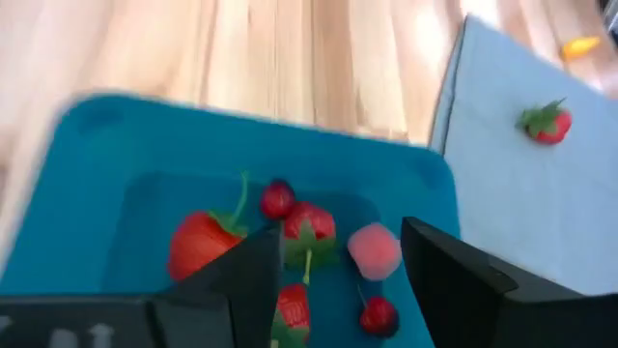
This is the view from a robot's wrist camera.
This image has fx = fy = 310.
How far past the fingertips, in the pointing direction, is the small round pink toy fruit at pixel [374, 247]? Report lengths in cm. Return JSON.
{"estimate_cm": 6.1}
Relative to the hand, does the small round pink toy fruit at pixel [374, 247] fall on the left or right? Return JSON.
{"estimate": "right"}
